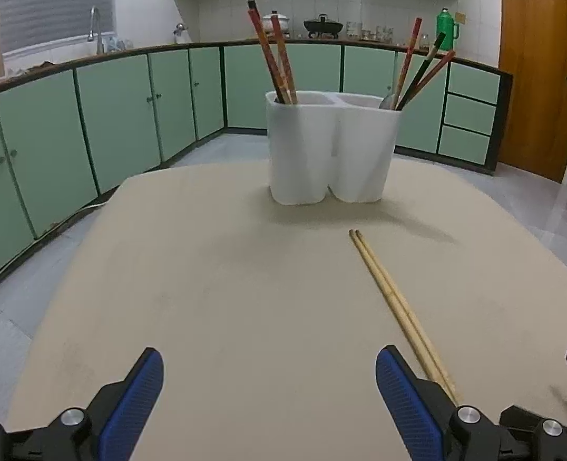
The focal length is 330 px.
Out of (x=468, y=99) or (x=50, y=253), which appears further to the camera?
(x=468, y=99)

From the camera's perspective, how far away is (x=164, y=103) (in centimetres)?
177.6

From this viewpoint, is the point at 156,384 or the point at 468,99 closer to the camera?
the point at 156,384

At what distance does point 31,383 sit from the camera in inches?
6.35

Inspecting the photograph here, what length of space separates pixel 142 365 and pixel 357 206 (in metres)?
0.33

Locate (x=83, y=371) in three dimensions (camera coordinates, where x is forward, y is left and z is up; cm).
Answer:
(17.9, 14.1, -9.6)

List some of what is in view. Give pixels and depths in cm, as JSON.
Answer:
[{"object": "spoon", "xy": [390, 101], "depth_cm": 35.2}, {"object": "white holder", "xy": [332, 151], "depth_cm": 34.6}]

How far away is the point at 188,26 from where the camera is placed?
2.48 metres

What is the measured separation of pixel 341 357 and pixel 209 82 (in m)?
2.39

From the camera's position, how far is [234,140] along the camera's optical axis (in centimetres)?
239.3

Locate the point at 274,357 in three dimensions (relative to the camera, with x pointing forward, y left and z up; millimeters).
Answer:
(201, 6, -84)

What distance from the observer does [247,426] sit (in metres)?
0.16

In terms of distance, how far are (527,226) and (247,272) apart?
5.815 feet

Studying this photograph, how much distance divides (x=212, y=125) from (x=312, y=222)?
2242 mm

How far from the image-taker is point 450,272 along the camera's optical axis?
279 millimetres

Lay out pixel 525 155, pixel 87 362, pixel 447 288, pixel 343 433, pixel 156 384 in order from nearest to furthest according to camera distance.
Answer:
1. pixel 156 384
2. pixel 343 433
3. pixel 87 362
4. pixel 447 288
5. pixel 525 155

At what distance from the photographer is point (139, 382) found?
3.40 inches

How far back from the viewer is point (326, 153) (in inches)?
13.54
